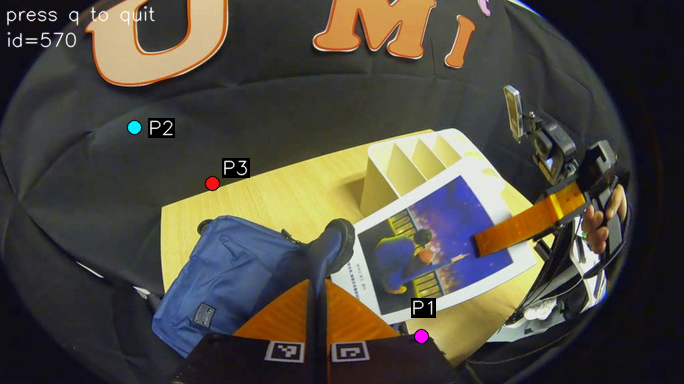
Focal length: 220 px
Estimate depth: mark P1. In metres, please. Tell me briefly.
Close to 0.067 m.
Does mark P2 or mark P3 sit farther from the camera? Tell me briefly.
It would be mark P3.
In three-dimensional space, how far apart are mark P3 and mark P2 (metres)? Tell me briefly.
Roughly 0.290 m in a straight line.
